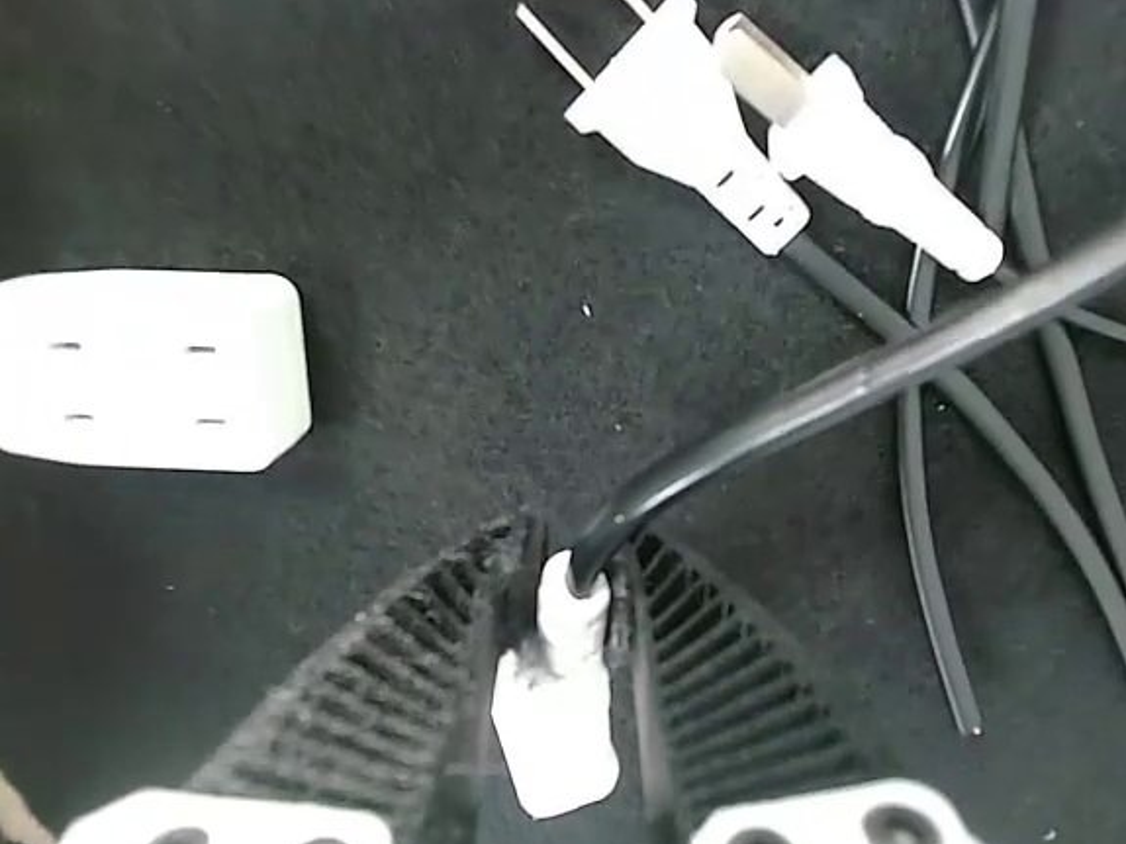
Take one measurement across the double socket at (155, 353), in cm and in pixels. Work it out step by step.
True span ≈ 3.3 cm
Opposite edges: (155, 271), (155, 468)
Span in pixels = 468 - 271 = 197 px
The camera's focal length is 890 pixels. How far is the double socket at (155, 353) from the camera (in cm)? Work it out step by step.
Depth = focal length * true span / span in pixels = 890 * 3.3 / 197 = 14.9 cm
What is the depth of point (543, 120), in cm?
14.0
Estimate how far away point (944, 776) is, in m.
0.176
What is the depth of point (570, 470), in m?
0.159
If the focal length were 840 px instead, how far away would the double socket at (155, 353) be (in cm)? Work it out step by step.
Depth = focal length * true span / span in pixels = 840 * 3.3 / 197 = 14.1 cm
